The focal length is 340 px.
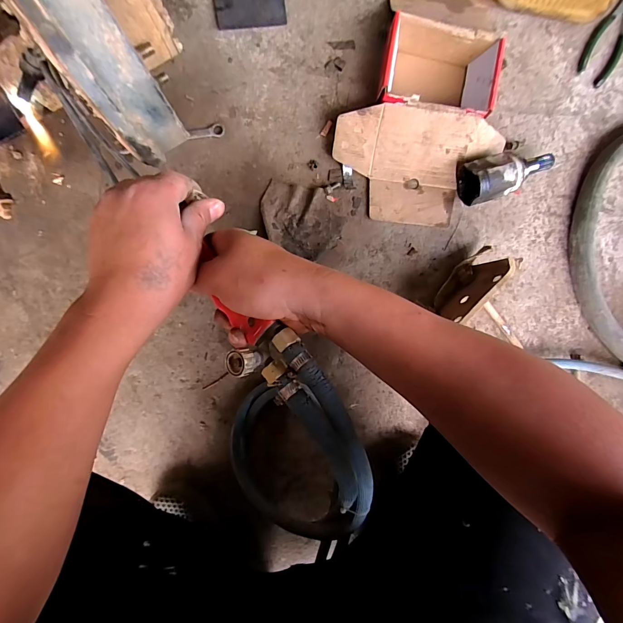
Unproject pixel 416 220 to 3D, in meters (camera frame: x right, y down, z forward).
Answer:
(0.194, -0.168, 0.636)

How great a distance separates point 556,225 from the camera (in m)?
0.641

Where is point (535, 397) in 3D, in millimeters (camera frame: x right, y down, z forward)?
(134, 52, 206)

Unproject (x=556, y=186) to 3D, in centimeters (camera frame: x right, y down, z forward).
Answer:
(45.7, -23.4, 64.1)

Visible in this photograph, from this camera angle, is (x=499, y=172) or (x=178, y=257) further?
(x=499, y=172)

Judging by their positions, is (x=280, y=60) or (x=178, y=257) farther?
(x=280, y=60)

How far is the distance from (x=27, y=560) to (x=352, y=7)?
843 millimetres

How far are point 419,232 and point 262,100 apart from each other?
1.215ft

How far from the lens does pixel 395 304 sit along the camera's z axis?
24.5 cm

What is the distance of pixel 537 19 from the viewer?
2.063 ft

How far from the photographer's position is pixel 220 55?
608mm

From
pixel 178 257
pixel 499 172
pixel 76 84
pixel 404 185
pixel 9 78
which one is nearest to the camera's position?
pixel 178 257

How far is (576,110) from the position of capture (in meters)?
0.641

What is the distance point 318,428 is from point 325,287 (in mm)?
115

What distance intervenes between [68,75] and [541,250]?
2.456ft

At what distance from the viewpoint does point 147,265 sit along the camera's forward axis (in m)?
0.236

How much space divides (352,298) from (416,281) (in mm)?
429

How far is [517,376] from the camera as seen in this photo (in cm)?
21.3

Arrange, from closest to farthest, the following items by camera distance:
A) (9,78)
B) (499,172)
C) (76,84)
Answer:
(76,84) → (9,78) → (499,172)

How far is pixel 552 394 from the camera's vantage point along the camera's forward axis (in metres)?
0.207

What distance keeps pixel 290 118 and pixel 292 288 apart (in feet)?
1.634

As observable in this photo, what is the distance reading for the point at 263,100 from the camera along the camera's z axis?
0.615 m

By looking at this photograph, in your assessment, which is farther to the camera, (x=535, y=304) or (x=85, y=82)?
(x=535, y=304)
